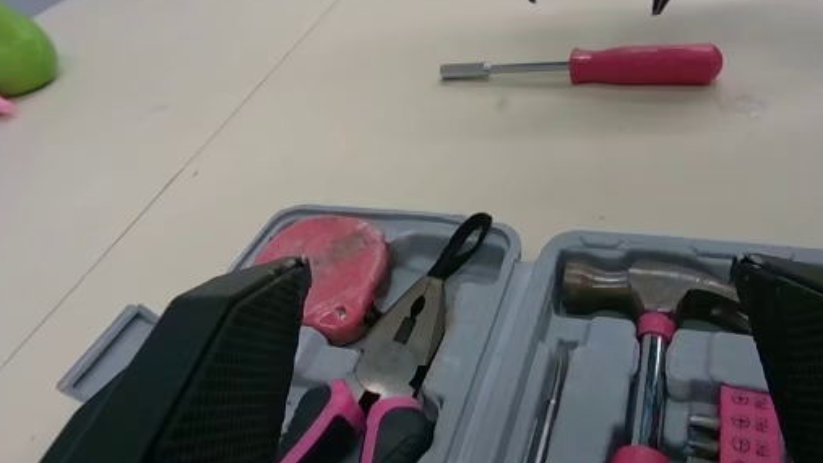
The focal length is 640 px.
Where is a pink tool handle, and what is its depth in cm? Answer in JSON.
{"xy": [682, 64], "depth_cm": 34.2}
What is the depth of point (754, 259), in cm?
9.8
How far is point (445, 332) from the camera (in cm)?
23.3
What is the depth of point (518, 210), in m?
0.29
